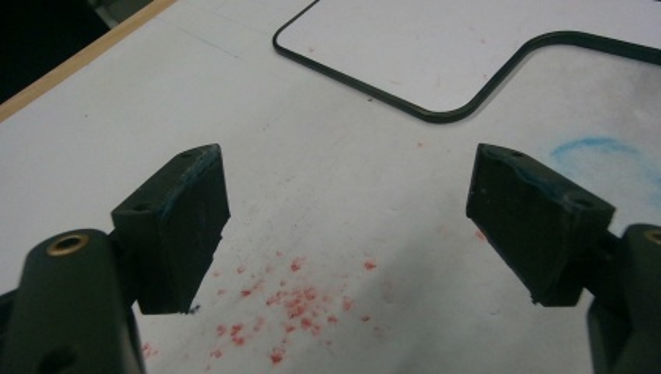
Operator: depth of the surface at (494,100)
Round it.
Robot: Approximately 17 centimeters.
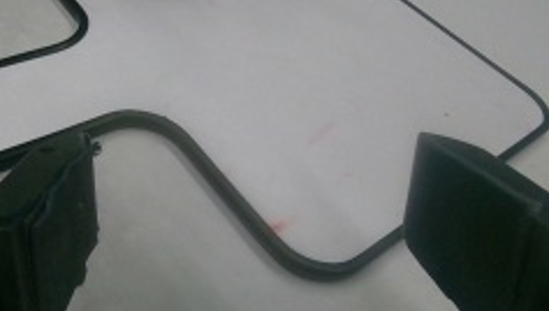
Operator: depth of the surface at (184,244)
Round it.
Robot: Approximately 14 centimeters.
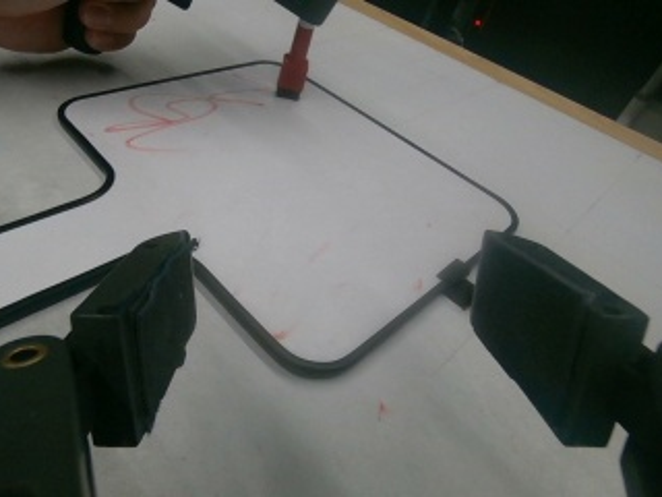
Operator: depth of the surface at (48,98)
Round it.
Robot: Approximately 23 centimeters.
